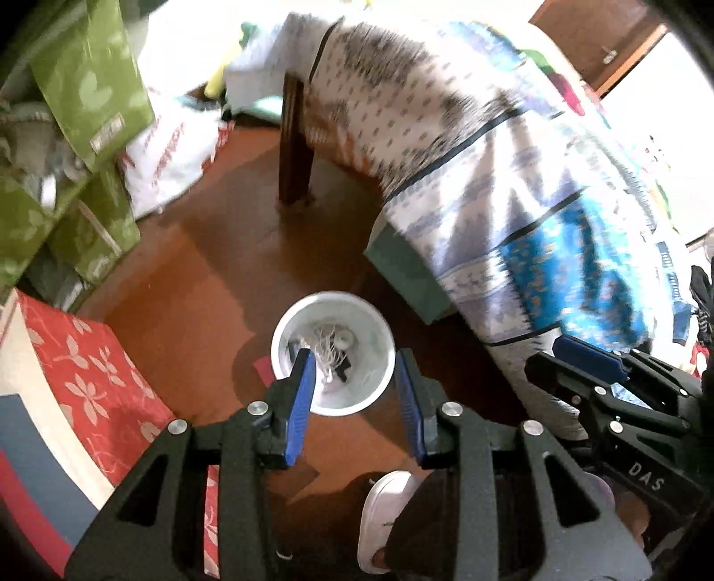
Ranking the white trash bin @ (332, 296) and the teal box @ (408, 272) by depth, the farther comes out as the teal box.
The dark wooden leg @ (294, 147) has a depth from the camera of 43.4cm.
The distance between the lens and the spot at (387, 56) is 19.5cm.
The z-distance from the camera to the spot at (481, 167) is 22.1cm.
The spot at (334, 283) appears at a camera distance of 61.9cm.
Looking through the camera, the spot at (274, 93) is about 33.4cm away.
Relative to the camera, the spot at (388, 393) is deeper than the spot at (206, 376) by 8.6cm.
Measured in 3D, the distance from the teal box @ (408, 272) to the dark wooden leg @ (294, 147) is 34.6cm.
